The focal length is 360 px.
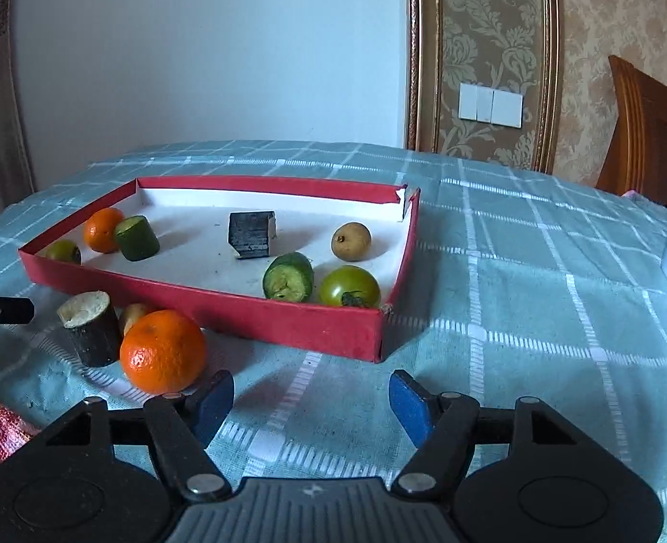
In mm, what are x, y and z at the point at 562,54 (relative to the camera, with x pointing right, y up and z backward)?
(619, 585, -689)

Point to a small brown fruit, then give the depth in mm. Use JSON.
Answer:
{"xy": [351, 241], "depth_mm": 259}

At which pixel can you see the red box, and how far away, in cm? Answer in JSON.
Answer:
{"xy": [200, 303], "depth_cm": 18.6}

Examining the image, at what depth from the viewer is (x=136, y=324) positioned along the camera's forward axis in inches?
6.25

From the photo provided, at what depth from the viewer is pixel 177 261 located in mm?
272

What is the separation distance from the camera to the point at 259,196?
35.5 centimetres

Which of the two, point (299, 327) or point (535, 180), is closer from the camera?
point (299, 327)

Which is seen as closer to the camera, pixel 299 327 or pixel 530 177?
pixel 299 327

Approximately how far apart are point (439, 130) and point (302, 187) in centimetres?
60.0

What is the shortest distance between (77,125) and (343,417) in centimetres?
118.9

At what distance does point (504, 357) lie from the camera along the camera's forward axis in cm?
18.8

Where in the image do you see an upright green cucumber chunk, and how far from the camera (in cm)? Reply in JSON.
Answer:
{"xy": [137, 237], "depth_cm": 26.2}

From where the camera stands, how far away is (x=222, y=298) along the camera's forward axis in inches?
7.07

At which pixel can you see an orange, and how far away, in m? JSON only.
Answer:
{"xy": [102, 229], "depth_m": 0.267}

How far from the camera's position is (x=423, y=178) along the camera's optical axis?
1.546ft

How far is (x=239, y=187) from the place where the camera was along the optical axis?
0.36 m

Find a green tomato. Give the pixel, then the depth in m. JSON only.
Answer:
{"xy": [63, 251], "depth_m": 0.232}

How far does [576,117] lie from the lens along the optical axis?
31.37 inches

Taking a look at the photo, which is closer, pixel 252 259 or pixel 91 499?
pixel 91 499

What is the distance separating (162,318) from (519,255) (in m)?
0.29

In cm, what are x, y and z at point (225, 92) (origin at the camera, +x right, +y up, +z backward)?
(-27.8, 47.9, -84.3)

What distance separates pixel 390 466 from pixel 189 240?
0.25m
